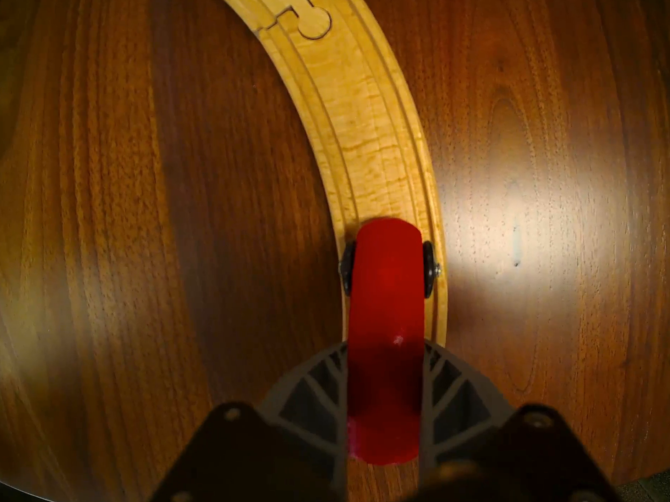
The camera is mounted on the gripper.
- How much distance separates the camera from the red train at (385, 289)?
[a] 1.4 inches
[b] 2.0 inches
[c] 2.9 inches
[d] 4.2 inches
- d
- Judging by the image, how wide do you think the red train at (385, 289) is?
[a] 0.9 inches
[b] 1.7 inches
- a
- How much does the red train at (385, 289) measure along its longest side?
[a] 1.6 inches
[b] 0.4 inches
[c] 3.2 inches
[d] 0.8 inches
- c
